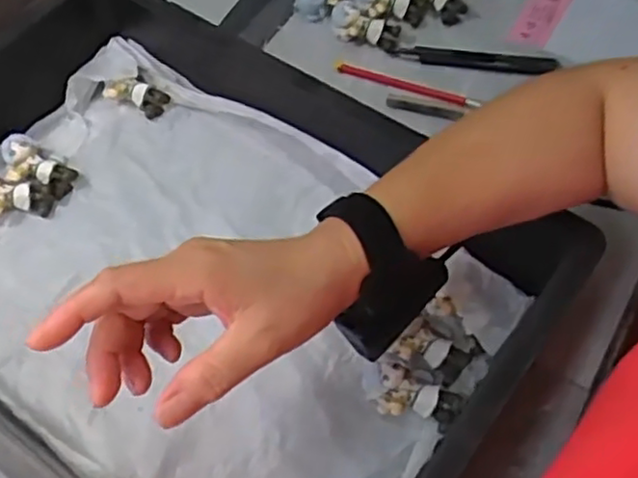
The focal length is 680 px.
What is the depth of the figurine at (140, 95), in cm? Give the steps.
Edges: (105, 82), (164, 111)
Physical span across the line of sight ~ 5.6 cm
Span in the image = sqrt((164 - 105)**2 + (111 - 82)**2) = 66 px
Distance = focal length * physical span / span in the image = 680 * 5.6 / 66 = 57.7 cm
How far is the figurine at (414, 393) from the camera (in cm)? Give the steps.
Edges: (378, 367), (460, 409)
Physical span across the line of sight ~ 5.8 cm
Span in the image = sqrt((460 - 378)**2 + (409 - 367)**2) = 92 px
Distance = focal length * physical span / span in the image = 680 * 5.8 / 92 = 42.9 cm
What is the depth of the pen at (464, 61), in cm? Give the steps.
Edges: (389, 52), (559, 67)
Physical span across the line of sight ~ 14.0 cm
Span in the image = sqrt((559 - 389)**2 + (67 - 52)**2) = 171 px
Distance = focal length * physical span / span in the image = 680 * 14.0 / 171 = 55.7 cm
